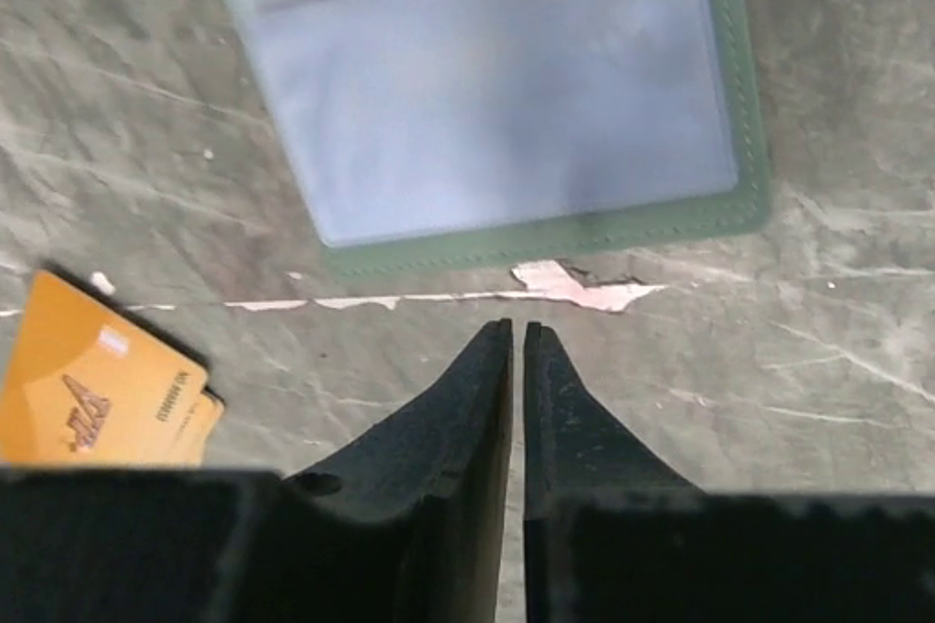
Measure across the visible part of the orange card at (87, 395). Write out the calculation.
Real size ≈ 5.4 cm
Endpoints: (12, 359), (174, 437)
Size in the image = sqrt((174 - 12)^2 + (437 - 359)^2) = 180 px
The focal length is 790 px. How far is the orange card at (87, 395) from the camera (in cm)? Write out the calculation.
Depth = focal length * real size / size in the image = 790 * 5.4 / 180 = 23.7 cm
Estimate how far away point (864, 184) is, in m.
0.16
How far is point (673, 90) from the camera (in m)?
0.16
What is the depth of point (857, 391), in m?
0.19
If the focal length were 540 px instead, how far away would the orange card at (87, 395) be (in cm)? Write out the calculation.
Depth = focal length * real size / size in the image = 540 * 5.4 / 180 = 16.2 cm
